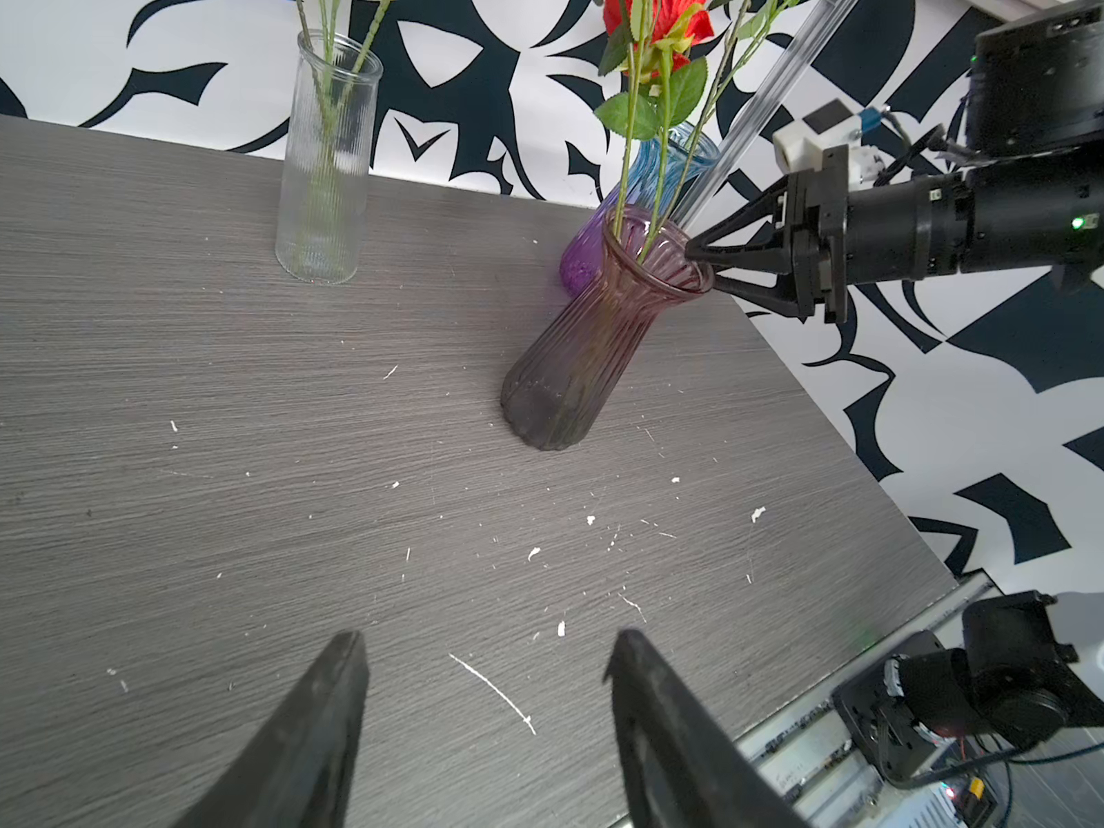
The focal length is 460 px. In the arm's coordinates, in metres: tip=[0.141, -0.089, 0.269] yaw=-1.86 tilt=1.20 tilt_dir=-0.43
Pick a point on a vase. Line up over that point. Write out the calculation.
Vase: at (331, 125)
Spot straight below the gripper: (333, 772)
Error right in the picture ≈ -0.101 m
Error up in the picture ≈ 0.411 m
Picture right, in the arm's axes = (cos(yaw), sin(yaw)) = (cos(-1.86), sin(-1.86)) = (-0.285, -0.958)
Picture up, in the arm's axes = (-sin(yaw), cos(yaw)) = (0.958, -0.285)
Move = error right * picture right + error up * picture up = -0.101 * (-0.285, -0.958) + 0.411 * (0.958, -0.285) = (0.423, -0.020) m
Target = tip + move = (0.141, -0.089) + (0.423, -0.020) = (0.564, -0.109) m
Distance to move = sqrt(0.423^2 + (-0.020)^2) = 0.423 m
Already lined up (within 0.02 m)? 0.423 >= 0.02, so no
